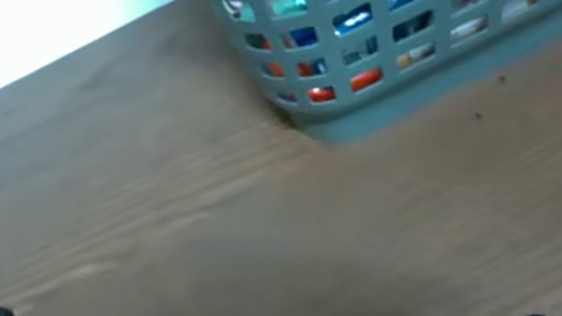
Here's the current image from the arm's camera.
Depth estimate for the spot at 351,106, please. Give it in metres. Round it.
Approximately 0.33 m

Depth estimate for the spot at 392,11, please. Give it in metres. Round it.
Approximately 0.28 m

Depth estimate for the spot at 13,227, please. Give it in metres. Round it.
Approximately 0.40 m

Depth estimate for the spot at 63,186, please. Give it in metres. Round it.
Approximately 0.42 m

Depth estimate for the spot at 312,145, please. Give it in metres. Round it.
Approximately 0.36 m

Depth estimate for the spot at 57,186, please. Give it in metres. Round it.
Approximately 0.42 m

